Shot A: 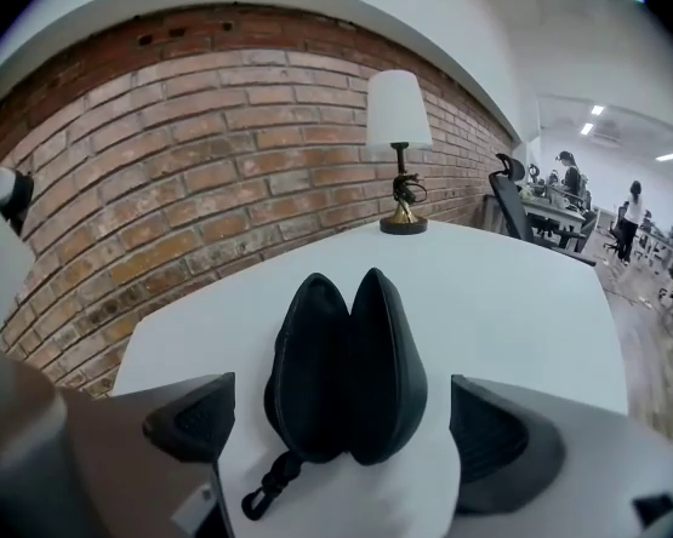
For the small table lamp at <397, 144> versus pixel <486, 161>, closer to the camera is the small table lamp at <397, 144>.
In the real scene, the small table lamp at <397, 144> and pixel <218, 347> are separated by 48.6 cm, point to point.
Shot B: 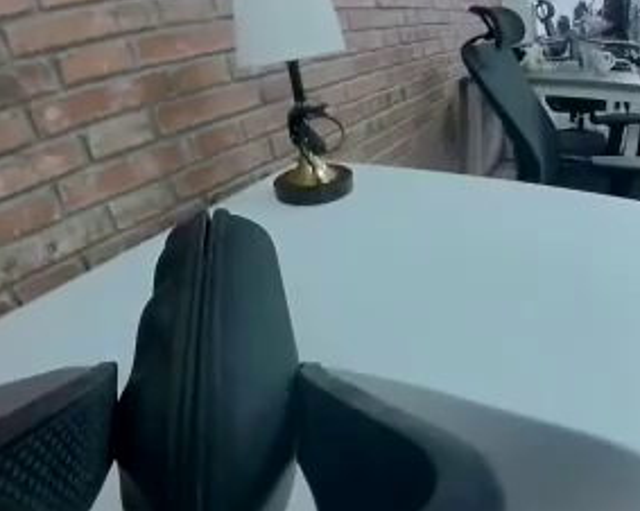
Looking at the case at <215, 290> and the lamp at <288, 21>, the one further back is the lamp.
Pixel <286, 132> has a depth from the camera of 69.6 cm.
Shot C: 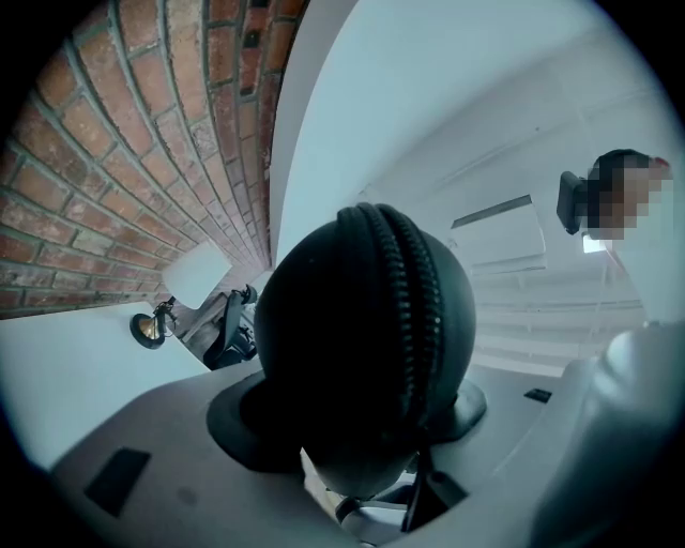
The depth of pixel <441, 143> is 120.8 cm.
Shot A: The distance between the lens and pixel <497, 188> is 75.3 cm.
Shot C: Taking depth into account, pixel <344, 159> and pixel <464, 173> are 146.1 cm apart.
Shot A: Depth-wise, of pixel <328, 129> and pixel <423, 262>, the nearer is pixel <423, 262>.
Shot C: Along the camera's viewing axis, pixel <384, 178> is 199.1 cm out.
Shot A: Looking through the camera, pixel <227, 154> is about 34.2 cm away.
